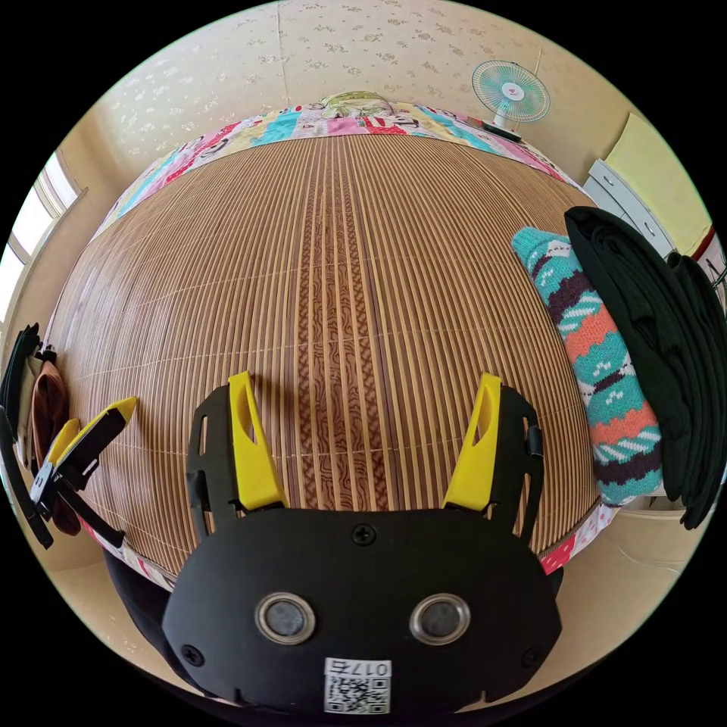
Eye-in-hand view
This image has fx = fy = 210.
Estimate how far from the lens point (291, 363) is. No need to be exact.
16 cm.
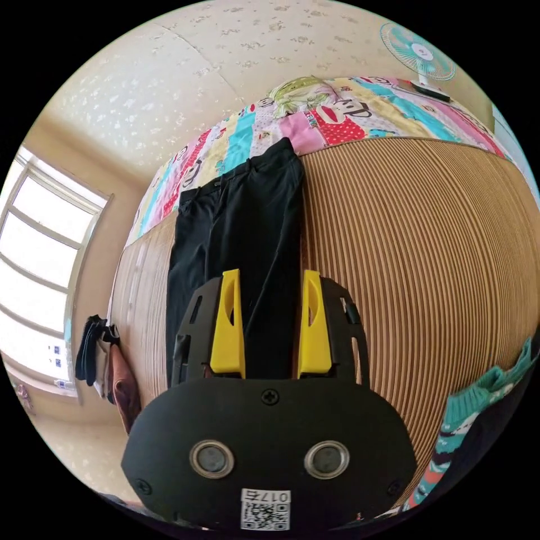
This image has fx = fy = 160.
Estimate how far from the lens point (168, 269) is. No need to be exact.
49 cm.
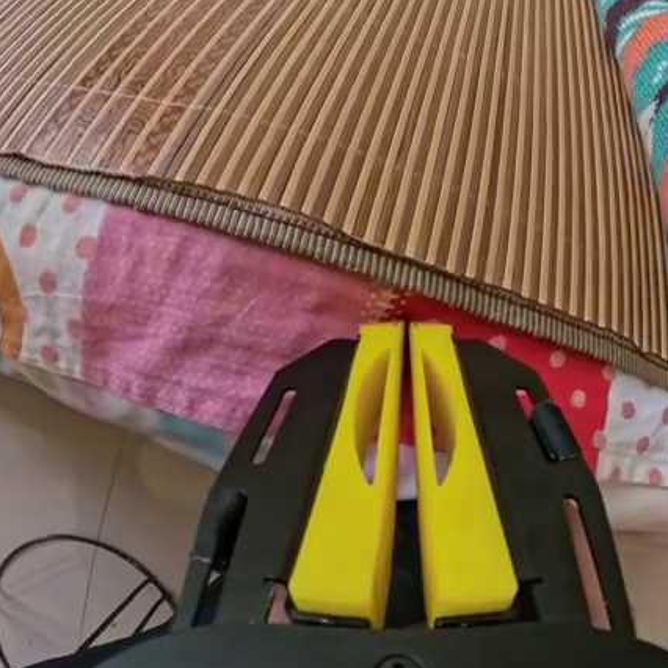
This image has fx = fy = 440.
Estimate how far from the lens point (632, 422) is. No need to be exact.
21 cm.
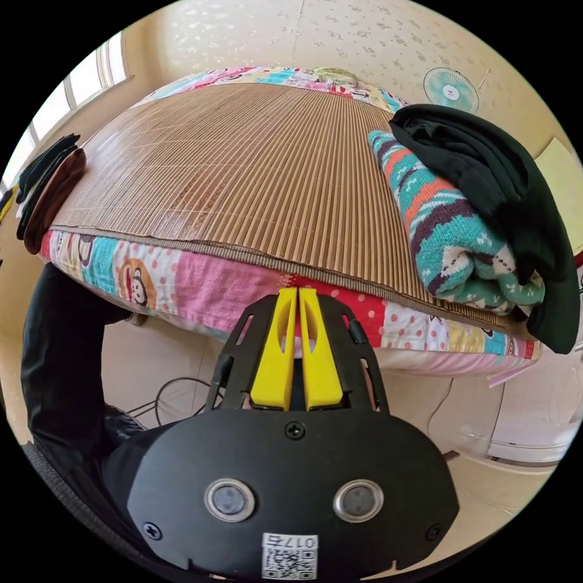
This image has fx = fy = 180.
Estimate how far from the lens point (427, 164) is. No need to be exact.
17 cm.
